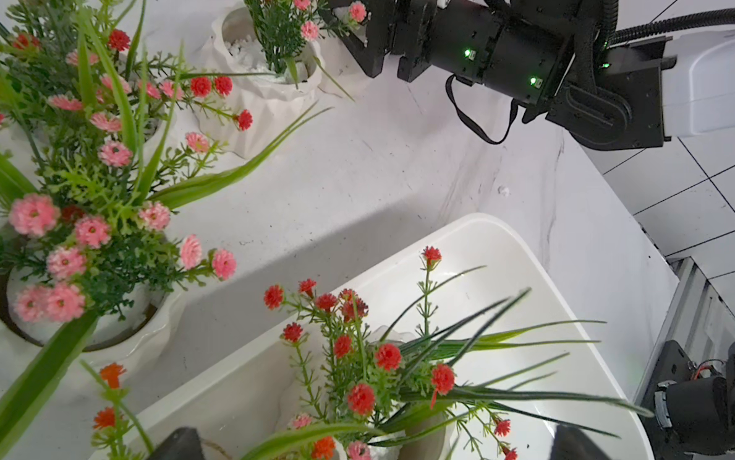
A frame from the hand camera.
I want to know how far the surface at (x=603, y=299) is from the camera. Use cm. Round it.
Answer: 51 centimetres.
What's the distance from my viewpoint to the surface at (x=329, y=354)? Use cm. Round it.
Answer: 19 centimetres.
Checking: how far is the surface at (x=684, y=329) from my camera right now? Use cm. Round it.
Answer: 56 centimetres.
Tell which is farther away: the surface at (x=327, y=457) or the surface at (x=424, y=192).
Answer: The surface at (x=424, y=192).
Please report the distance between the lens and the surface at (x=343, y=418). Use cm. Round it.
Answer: 16 centimetres.
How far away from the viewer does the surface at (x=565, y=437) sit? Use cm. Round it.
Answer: 9 centimetres.
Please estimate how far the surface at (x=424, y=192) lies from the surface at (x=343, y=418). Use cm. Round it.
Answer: 30 centimetres.
